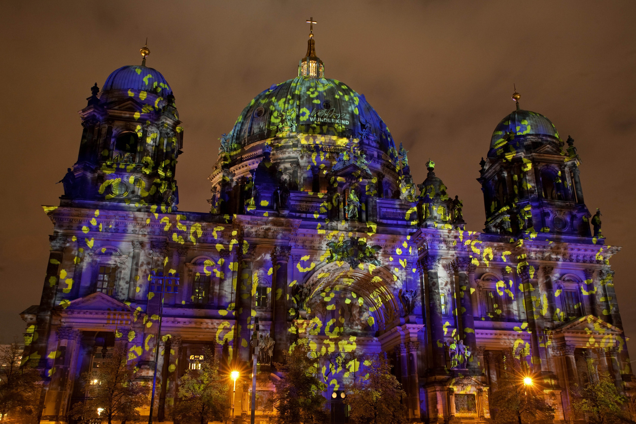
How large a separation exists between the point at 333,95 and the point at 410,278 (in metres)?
23.2

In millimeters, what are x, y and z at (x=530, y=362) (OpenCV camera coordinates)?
(15103, 10724, 40719)

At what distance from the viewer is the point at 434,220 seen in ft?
136

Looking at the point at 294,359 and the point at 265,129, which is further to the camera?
the point at 265,129

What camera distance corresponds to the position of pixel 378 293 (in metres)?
43.3

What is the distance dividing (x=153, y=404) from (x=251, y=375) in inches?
246

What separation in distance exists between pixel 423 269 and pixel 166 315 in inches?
711

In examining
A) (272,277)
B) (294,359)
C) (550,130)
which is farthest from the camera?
(550,130)

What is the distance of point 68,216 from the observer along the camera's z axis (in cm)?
3762

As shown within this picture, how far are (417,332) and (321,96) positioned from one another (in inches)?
1056

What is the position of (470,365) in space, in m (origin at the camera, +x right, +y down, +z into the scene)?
(10.14, 10.16, 38.00)

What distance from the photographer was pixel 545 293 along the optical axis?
42594 millimetres

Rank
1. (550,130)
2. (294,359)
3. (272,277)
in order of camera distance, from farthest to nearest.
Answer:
(550,130) > (272,277) > (294,359)

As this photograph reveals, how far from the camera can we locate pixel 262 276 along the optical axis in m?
39.2

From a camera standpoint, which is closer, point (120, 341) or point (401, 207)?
point (120, 341)

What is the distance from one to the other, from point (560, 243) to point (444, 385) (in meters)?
15.3

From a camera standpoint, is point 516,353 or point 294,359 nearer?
point 294,359

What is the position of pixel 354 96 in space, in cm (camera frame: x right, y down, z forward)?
(377, -1188, 5891)

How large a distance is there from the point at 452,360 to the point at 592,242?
627 inches

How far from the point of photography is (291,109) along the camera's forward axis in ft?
180

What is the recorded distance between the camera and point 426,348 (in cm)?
3956

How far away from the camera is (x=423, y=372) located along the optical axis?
38.8 metres

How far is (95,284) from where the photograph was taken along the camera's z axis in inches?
1448
